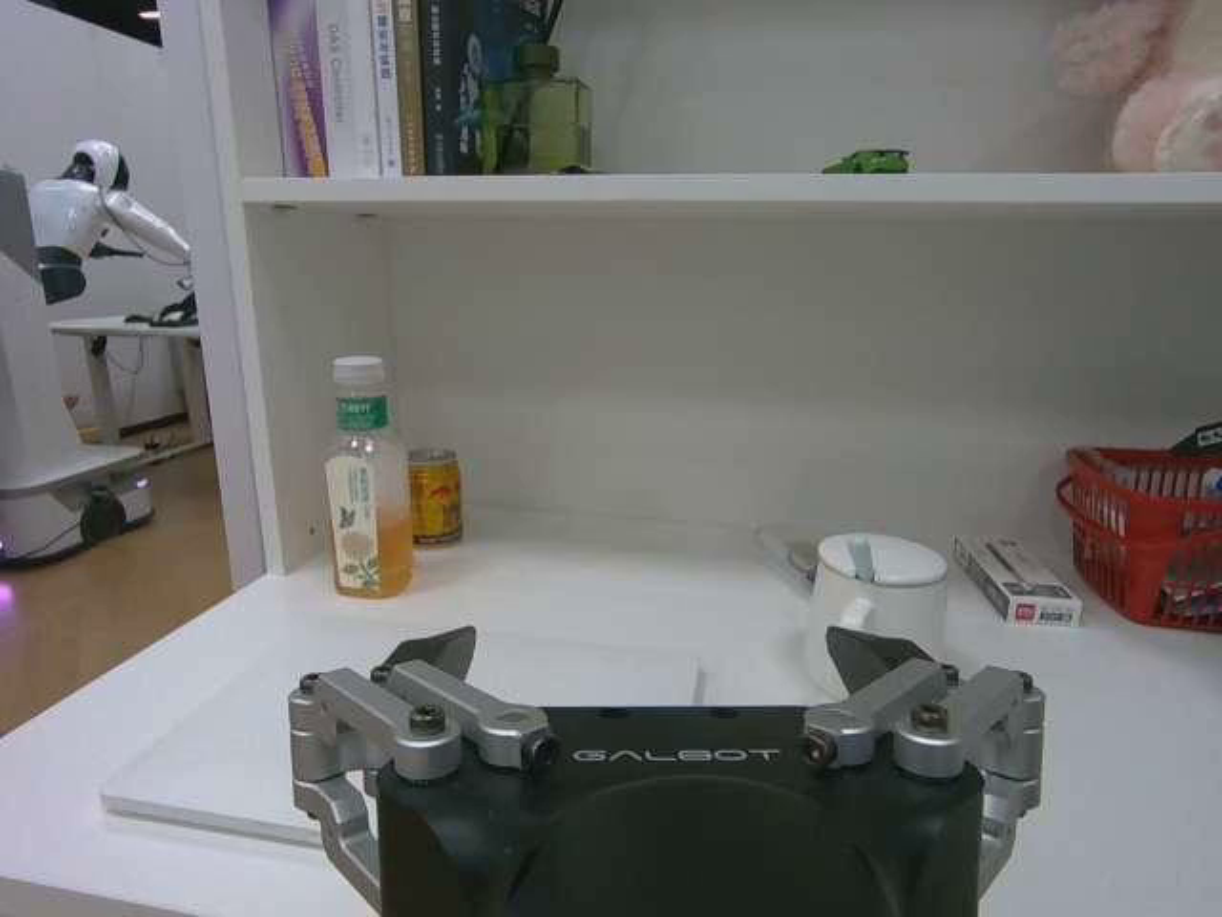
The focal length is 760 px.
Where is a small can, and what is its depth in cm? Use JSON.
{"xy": [436, 497], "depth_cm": 74.3}
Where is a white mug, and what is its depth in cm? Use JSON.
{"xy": [879, 595], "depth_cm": 47.6}
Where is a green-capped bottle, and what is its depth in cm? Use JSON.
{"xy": [367, 480], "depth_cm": 61.7}
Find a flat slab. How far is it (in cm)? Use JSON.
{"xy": [258, 744], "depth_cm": 43.4}
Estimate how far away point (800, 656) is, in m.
0.565
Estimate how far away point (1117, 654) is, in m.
0.571
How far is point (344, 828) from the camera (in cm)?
17.4
